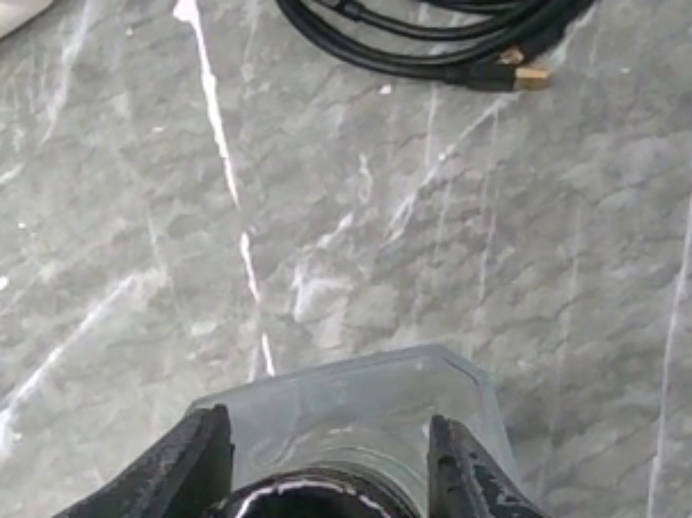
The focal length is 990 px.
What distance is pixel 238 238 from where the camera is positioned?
1.304 feet

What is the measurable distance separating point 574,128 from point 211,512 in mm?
309

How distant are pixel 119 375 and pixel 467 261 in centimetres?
14.5

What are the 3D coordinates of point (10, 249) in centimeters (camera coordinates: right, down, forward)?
(-13.7, -0.3, 40.9)

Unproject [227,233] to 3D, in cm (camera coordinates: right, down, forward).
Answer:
(-4.7, -1.0, 39.8)

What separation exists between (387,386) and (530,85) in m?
0.130

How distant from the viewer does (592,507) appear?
1.187ft

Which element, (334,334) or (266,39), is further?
(266,39)

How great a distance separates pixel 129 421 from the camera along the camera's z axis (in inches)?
15.35

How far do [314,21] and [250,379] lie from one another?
145 mm

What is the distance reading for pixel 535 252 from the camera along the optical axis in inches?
15.03

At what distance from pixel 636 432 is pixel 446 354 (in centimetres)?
7.7

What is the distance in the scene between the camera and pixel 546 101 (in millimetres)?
392

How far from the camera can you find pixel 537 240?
382 mm

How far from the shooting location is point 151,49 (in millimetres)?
416

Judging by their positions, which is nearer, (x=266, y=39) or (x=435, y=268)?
(x=435, y=268)

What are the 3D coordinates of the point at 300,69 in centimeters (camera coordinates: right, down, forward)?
(-1.8, -7.6, 40.7)

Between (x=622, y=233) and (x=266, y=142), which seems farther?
(x=266, y=142)

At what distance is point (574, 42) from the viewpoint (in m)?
0.395

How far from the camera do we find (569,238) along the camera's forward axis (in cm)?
38.1

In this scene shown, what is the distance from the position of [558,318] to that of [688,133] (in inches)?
3.48
